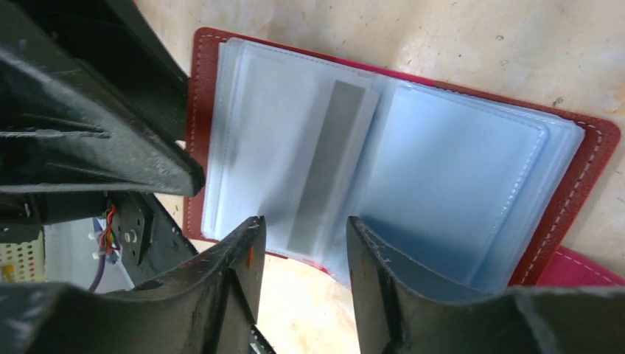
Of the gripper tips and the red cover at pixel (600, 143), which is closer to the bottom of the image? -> The gripper tips are closer to the bottom edge than the red cover at pixel (600, 143).
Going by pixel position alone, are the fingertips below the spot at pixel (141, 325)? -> No.
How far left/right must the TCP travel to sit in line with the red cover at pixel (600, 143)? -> Something like 0.089 m right.
